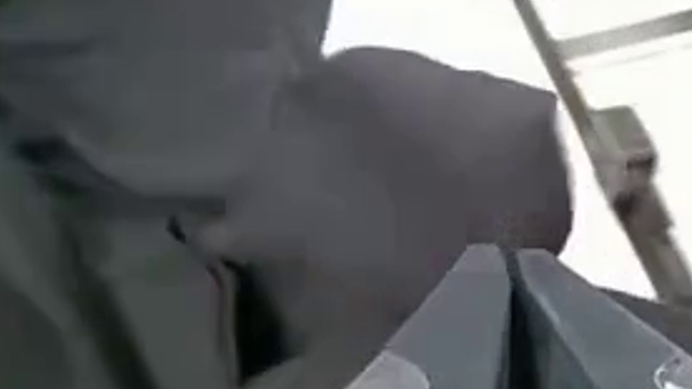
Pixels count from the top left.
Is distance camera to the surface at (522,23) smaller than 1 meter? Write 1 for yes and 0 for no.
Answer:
1
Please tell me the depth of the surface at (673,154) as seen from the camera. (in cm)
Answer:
Its depth is about 147.7 centimeters.
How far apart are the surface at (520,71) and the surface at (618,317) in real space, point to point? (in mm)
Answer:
Roughly 521 millimeters in a straight line.
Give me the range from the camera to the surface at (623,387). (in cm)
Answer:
Estimated at 6.6 centimeters.
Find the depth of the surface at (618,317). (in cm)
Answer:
Roughly 8.0 centimeters.
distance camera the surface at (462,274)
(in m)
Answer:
0.095 meters, roughly.
